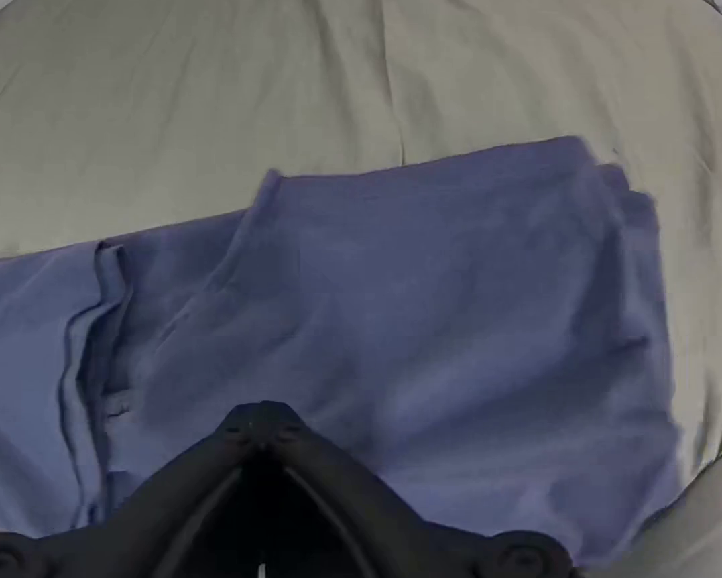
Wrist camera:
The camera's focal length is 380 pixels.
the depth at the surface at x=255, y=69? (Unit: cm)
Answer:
23.3
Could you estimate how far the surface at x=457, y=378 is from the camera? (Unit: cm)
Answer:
15.1
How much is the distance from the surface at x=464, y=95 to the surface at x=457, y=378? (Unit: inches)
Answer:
6.4
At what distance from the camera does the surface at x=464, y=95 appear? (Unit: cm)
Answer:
21.0
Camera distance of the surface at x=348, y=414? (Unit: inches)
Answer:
5.9
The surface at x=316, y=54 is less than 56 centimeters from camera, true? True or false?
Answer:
true
